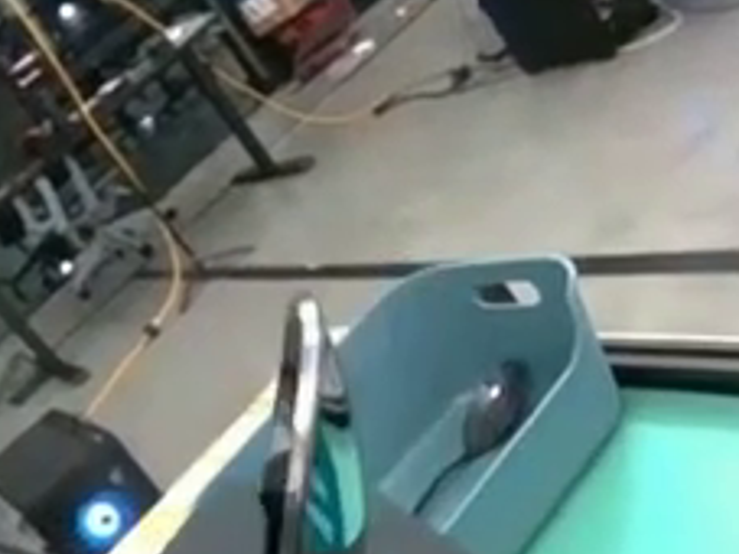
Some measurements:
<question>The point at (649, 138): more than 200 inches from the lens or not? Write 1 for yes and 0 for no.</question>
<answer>0</answer>
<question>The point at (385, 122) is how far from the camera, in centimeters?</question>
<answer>448.9 centimeters</answer>
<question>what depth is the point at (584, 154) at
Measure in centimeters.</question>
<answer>304.3 centimeters</answer>
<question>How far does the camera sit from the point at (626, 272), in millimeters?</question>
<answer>2397 millimeters</answer>
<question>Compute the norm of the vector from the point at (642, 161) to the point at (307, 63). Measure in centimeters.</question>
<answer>296.9 centimeters</answer>
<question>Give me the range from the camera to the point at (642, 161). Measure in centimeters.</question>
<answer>280.2 centimeters</answer>
